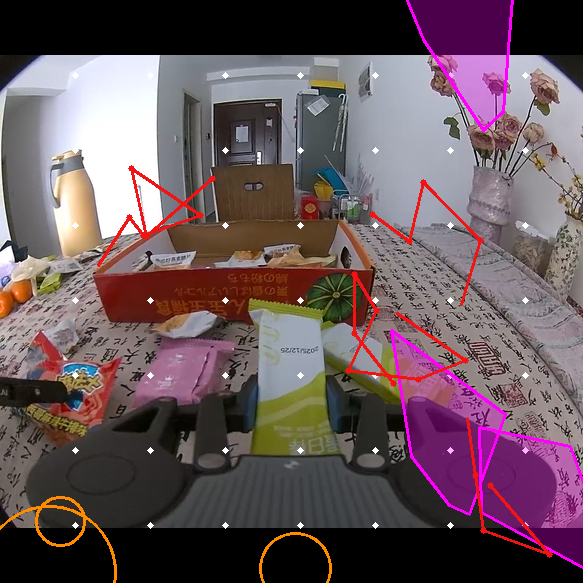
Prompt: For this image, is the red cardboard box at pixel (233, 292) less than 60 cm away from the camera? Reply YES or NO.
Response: YES

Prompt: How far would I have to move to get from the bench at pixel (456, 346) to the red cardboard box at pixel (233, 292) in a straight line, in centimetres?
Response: 24.9 cm

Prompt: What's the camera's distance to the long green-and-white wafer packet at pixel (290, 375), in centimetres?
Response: 13.7 cm

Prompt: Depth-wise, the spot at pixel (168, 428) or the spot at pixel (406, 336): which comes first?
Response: the spot at pixel (168, 428)

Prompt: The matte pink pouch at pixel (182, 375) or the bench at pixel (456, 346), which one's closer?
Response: the matte pink pouch

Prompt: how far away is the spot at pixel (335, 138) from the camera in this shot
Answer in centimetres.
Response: 251.6 cm

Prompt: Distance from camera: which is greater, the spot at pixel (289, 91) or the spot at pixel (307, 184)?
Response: the spot at pixel (289, 91)

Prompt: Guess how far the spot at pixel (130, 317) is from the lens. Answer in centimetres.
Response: 29.2 cm

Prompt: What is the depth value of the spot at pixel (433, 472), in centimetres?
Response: 4.7 cm

